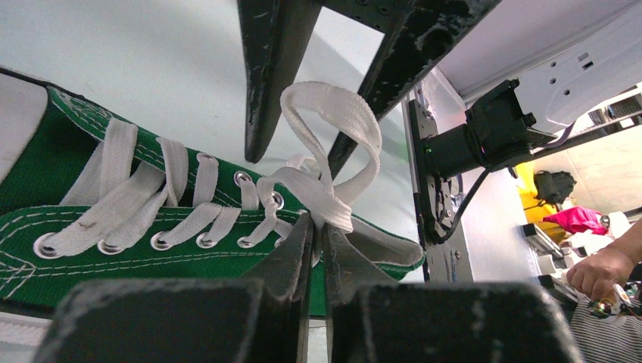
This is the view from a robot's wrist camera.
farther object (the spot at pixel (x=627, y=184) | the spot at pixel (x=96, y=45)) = the spot at pixel (x=627, y=184)
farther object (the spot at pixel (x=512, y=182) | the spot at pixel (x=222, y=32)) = the spot at pixel (x=512, y=182)
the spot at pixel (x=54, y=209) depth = 0.104m
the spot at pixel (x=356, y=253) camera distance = 0.097m
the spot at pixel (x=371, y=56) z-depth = 0.458m
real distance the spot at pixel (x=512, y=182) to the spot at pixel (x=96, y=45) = 0.929m
